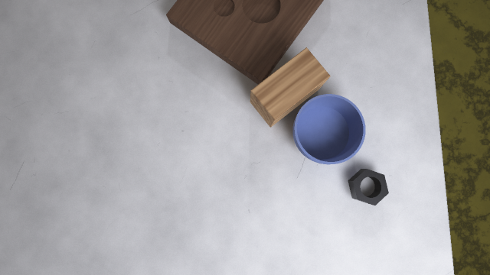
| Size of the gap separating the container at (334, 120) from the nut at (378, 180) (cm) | 2.2 |
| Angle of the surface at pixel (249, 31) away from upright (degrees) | 90 |
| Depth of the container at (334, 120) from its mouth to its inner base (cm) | 3.2 |
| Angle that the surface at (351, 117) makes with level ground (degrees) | 83 |
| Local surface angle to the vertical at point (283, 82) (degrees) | 90 |
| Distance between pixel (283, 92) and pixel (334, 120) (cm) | 7.9 |
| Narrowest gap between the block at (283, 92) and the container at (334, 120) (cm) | 0.4 |
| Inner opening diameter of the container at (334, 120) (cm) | 6.3 |
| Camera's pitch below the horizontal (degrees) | 84 |
